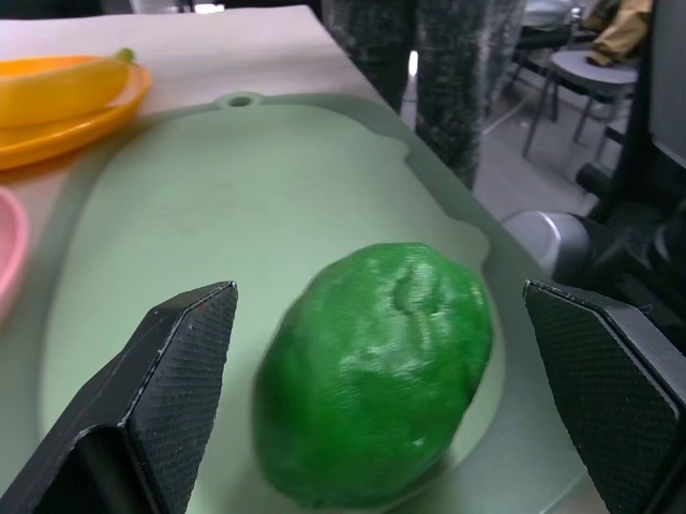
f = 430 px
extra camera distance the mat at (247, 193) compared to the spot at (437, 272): 119 mm
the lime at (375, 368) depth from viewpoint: 86 mm
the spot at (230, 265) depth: 180 mm
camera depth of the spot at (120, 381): 62 mm
